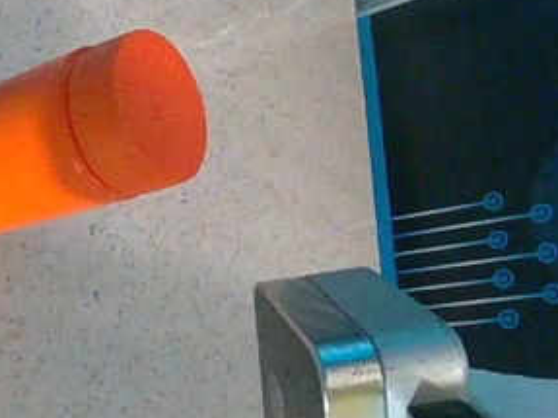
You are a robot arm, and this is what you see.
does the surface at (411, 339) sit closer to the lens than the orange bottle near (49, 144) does Yes
